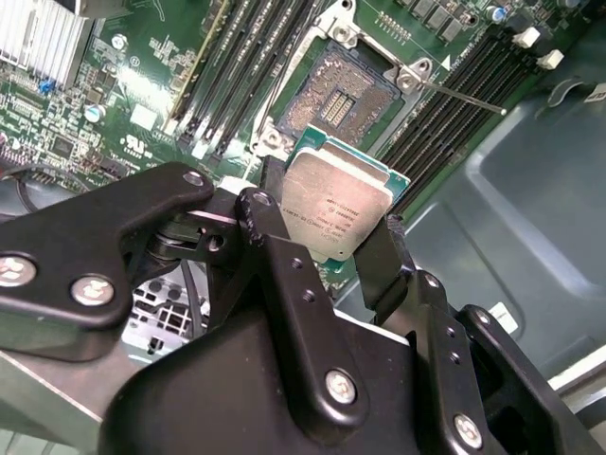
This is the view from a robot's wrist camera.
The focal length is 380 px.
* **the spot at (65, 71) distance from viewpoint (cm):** 20
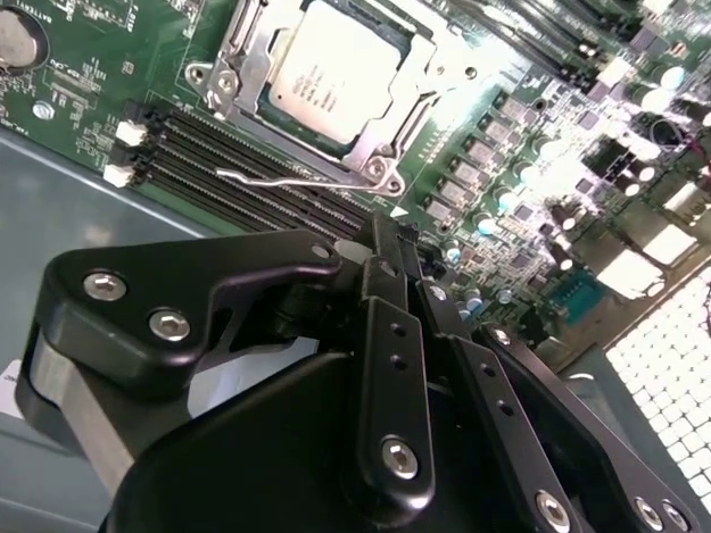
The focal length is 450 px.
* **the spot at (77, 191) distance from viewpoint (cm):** 19
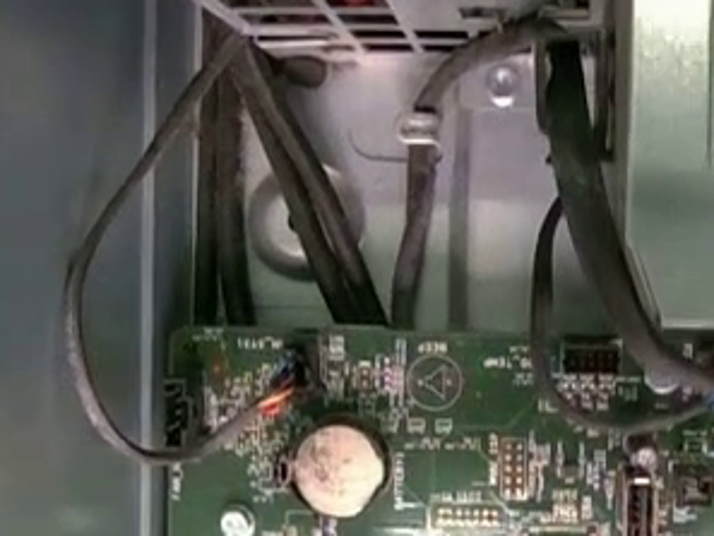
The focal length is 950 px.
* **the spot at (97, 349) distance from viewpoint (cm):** 20
